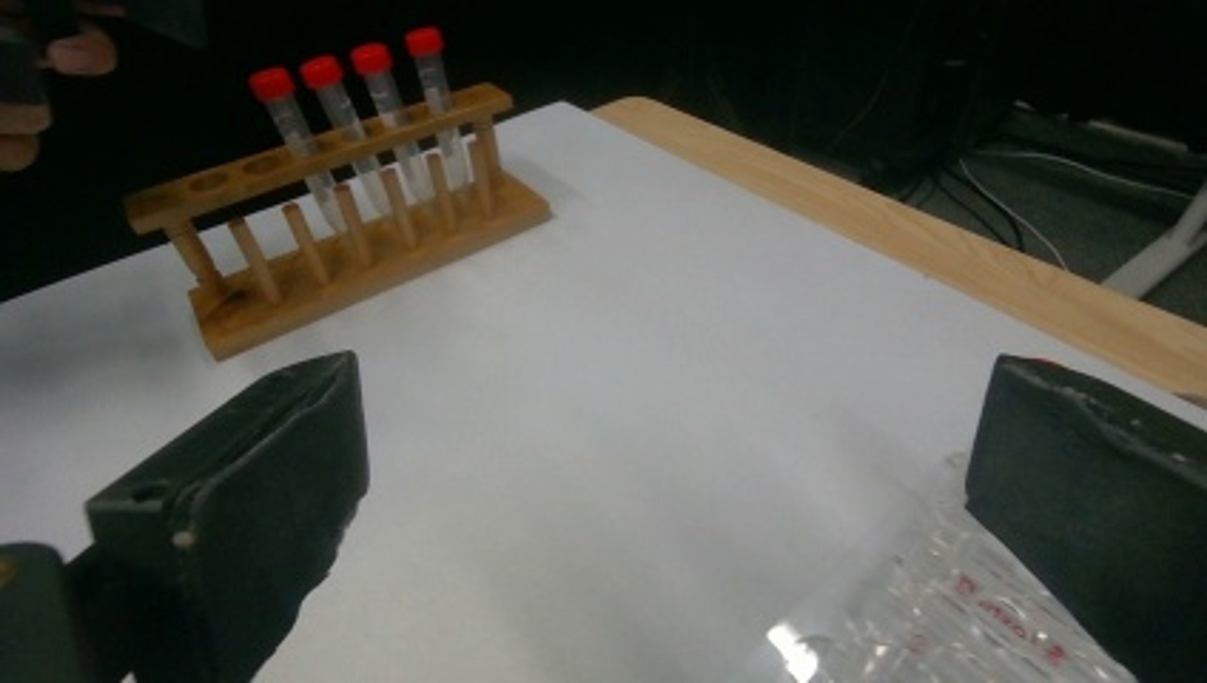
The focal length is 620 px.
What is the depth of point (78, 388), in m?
0.36
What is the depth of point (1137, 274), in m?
1.25
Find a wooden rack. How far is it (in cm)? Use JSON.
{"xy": [257, 303], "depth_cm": 38.7}
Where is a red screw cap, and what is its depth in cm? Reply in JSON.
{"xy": [320, 69], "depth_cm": 35.8}
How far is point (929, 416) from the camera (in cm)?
30.5
